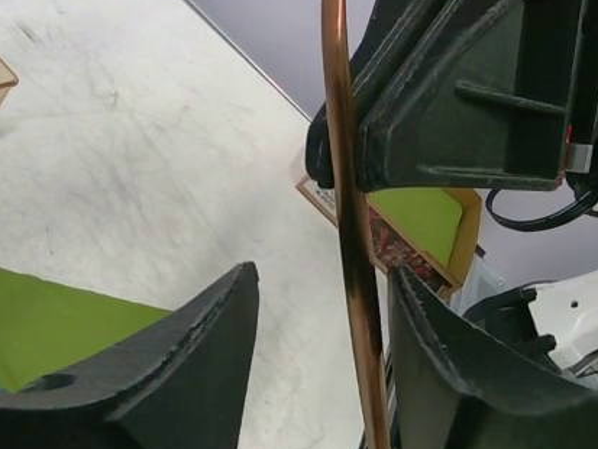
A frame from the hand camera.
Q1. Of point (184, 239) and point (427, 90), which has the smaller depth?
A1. point (427, 90)

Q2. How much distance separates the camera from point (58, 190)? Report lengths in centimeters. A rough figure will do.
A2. 45 centimeters

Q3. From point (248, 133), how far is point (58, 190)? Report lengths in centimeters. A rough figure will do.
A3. 24 centimeters

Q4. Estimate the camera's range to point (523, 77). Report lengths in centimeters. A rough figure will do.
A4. 16 centimeters

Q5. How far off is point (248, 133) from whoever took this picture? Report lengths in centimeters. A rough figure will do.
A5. 63 centimeters

